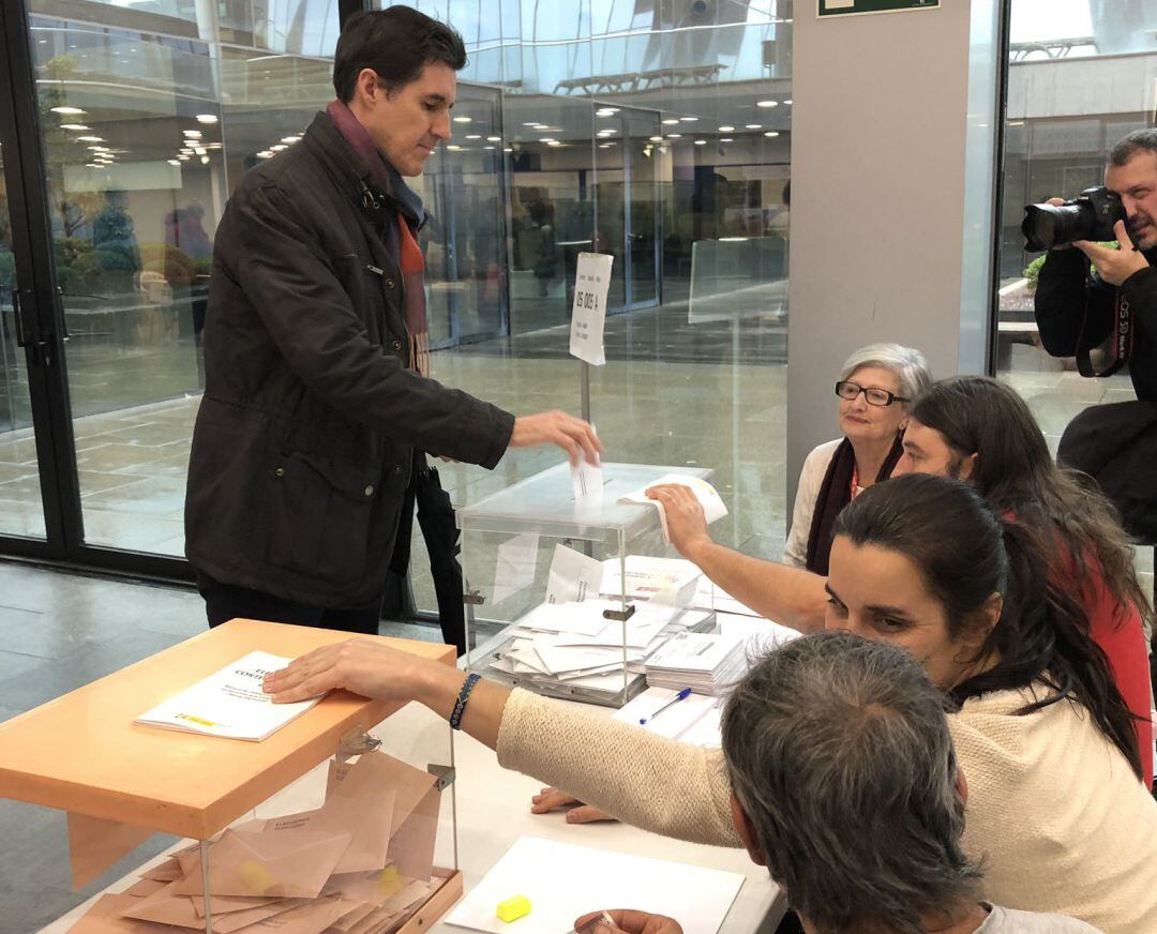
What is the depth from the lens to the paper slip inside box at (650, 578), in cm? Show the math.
Opposite edges: (603, 572), (698, 585)
Physical size parallel to the image plane ≈ 17.4 cm
Size in pixels = √((698 − 603)² + (585 − 572)²) = 96 px
Focal length ≈ 1160 px
Depth = focal length × physical size / size in pixels = 1160 × 17.4 / 96 = 210.2 cm
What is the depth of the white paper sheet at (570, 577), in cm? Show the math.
Opposite edges: (560, 544), (560, 603)
Physical size parallel to the image plane ≈ 10.4 cm
Size in pixels = 603 − 544 = 59 px
Depth = focal length × physical size / size in pixels = 1160 × 10.4 / 59 = 204.5 cm
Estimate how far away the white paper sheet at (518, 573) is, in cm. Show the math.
Opposite edges: (537, 534), (492, 603)
Physical size parallel to the image plane ≈ 14.6 cm
Size in pixels = √((537 − 492)² + (603 − 534)²) = 82 px
Depth = focal length × physical size / size in pixels = 1160 × 14.6 / 82 = 206.5 cm
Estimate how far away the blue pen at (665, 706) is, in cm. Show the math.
Opposite edges: (639, 723), (690, 689)
Physical size parallel to the image plane ≈ 10.3 cm
Size in pixels = √((690 − 639)² + (723 − 689)²) = 61 px
Depth = focal length × physical size / size in pixels = 1160 × 10.3 / 61 = 195.9 cm
